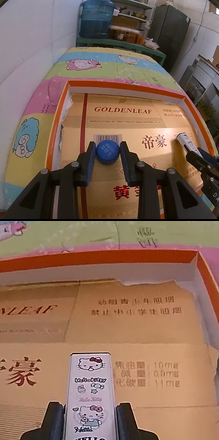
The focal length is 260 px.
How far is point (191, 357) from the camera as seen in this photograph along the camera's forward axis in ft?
0.565

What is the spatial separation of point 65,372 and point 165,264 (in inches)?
5.23

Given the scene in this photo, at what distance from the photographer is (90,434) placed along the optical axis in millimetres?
111

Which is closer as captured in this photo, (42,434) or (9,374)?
(42,434)

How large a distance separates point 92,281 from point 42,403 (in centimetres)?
13.2

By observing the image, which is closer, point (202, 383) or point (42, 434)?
point (42, 434)

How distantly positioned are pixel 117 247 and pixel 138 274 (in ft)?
0.263

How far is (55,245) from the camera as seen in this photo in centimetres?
31.6

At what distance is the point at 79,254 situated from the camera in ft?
0.748

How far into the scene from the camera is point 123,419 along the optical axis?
10.6 centimetres

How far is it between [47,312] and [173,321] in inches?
4.15

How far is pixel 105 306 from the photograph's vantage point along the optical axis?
0.216m

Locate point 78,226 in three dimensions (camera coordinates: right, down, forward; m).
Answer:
(-0.044, -0.153, 0.354)

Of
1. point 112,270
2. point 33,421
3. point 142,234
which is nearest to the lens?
point 33,421

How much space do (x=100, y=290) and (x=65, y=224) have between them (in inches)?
7.62

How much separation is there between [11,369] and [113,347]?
7.5 centimetres

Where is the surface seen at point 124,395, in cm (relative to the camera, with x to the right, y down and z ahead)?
(0.9, 4.0, 15.5)

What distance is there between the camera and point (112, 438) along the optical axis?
4.27 inches

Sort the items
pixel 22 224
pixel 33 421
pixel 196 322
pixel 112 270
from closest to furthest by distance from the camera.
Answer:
pixel 33 421, pixel 196 322, pixel 112 270, pixel 22 224

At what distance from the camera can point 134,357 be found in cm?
17.5

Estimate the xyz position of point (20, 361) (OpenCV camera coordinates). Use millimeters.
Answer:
(-64, 22, 176)

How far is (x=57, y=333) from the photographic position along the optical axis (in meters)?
0.197

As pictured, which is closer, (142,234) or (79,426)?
(79,426)
